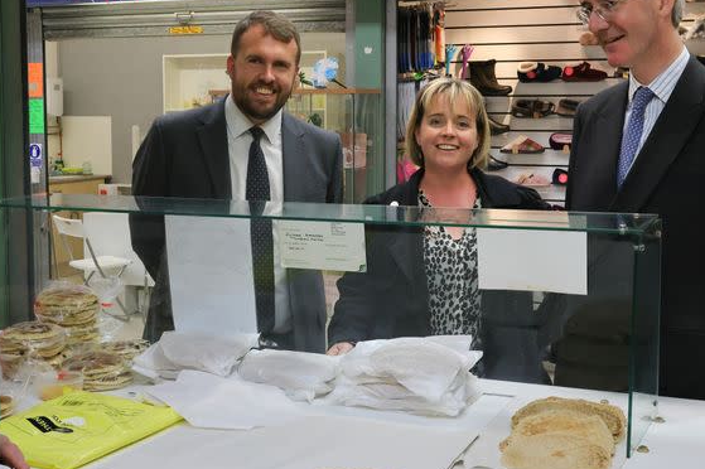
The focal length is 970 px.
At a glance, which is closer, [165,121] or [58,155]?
[165,121]

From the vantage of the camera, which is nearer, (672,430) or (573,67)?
(672,430)

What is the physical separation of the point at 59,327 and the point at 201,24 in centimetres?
500

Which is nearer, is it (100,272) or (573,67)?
(100,272)

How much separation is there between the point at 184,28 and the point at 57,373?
5152 millimetres

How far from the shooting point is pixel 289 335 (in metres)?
2.52

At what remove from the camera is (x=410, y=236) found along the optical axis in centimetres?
231

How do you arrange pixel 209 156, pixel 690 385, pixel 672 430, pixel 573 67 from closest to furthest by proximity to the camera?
pixel 672 430
pixel 690 385
pixel 209 156
pixel 573 67

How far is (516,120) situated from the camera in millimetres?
6999

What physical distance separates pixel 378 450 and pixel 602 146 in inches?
50.2

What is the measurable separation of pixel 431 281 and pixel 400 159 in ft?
14.3

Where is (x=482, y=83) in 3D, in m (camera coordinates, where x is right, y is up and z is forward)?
(0.92, 1.07, 6.91)

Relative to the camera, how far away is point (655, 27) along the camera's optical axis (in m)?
2.68

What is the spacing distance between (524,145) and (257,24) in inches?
150

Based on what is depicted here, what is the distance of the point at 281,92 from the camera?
11.0 ft

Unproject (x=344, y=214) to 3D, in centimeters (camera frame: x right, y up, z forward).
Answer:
(-2, 5, 229)

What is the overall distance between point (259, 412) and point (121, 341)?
56 cm

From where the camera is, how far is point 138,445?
2.03 m

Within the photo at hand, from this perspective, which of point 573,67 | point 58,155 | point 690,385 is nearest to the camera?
point 690,385

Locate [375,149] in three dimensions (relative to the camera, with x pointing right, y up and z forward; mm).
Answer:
(154, 580, 6624)

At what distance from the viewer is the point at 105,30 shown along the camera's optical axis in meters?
7.52

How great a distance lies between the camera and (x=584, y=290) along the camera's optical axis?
210cm

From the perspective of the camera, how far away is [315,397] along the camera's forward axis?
2.35m
